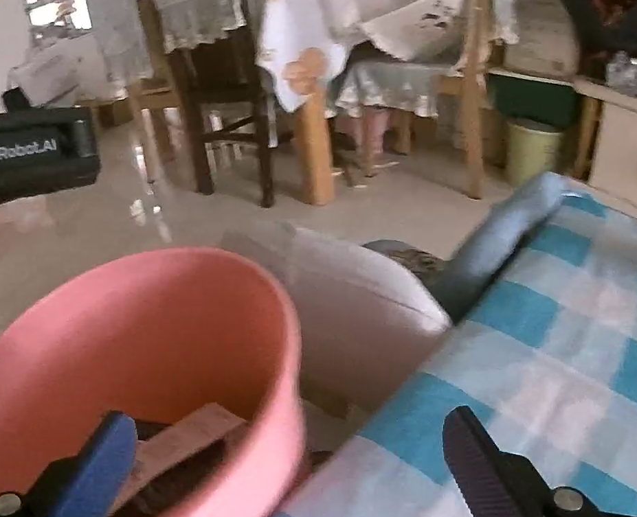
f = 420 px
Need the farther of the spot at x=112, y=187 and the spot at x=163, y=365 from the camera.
The spot at x=112, y=187.
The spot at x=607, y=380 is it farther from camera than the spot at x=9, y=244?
No.
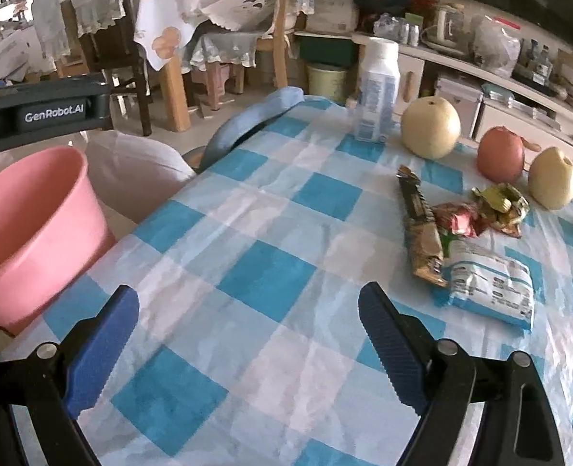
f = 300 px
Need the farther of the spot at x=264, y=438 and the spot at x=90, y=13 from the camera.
The spot at x=90, y=13.
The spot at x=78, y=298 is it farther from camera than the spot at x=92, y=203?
No.
